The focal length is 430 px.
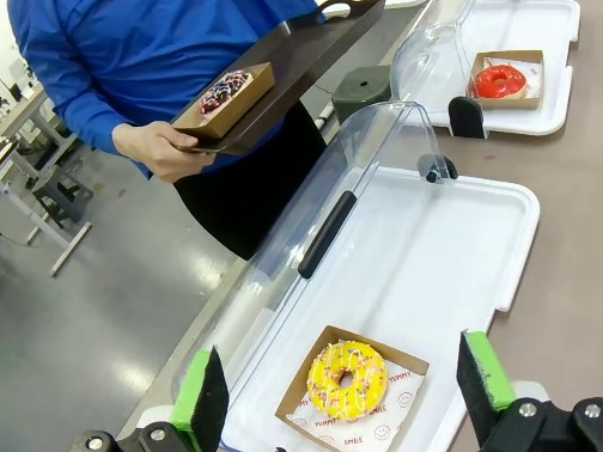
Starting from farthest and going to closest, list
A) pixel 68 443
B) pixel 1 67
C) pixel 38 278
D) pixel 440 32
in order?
pixel 1 67
pixel 38 278
pixel 68 443
pixel 440 32

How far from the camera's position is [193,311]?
2.017 m

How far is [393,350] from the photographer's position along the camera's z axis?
18.51 inches

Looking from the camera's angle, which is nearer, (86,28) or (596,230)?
(596,230)

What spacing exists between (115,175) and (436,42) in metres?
3.248

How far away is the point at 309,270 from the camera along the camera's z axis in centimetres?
38.0

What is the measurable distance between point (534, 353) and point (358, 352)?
0.660ft

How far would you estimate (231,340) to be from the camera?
37.6cm

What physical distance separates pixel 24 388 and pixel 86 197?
1.657 meters

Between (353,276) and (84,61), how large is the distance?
1.883 feet

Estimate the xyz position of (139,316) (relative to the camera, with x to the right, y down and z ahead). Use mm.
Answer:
(-861, 478, 2156)

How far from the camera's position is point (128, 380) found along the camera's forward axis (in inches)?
75.02

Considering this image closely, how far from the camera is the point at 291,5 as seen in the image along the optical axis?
2.631 feet

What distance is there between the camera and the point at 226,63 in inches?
28.64

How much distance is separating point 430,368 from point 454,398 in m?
0.054

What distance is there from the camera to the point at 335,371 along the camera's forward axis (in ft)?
1.564

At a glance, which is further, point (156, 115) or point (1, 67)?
point (1, 67)

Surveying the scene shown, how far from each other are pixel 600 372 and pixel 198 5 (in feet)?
2.618

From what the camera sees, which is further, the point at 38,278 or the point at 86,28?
the point at 38,278

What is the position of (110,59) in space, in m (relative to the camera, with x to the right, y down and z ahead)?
(-0.324, -0.278, 0.644)

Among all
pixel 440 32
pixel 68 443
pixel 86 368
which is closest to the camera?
pixel 440 32

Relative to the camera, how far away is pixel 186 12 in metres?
0.665

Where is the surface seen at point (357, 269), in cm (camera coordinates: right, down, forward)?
(7.6, 6.0, 59.0)
